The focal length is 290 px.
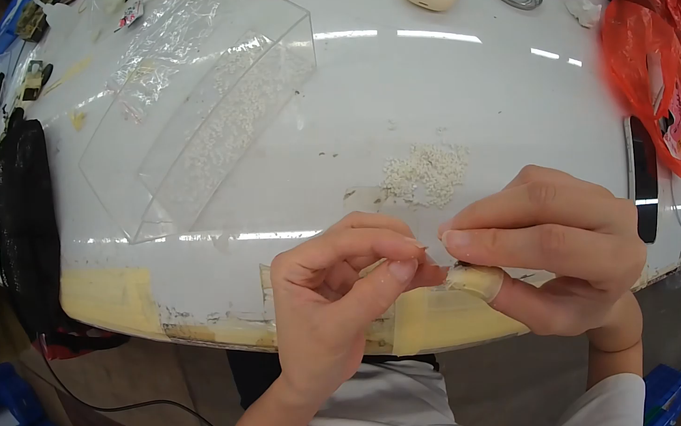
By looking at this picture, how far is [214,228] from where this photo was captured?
211 mm

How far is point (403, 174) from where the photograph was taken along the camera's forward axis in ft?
0.672

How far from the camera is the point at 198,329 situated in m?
0.210

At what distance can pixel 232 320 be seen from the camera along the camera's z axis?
0.690ft

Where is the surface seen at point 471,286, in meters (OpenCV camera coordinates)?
(0.053, 0.030, 0.106)

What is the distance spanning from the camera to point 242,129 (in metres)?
0.206

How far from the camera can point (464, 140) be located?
20.4 centimetres

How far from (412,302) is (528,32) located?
28.7cm

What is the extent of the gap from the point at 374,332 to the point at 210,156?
0.611ft

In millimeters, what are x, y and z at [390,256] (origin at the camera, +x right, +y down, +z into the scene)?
(21, 19, 122)

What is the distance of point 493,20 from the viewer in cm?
20.3

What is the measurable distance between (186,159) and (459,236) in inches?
8.17

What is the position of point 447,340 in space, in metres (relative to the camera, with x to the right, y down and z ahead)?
(0.085, 0.101, 0.201)

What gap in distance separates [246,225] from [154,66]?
191mm

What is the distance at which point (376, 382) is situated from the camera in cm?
31.4

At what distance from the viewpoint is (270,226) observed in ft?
0.692
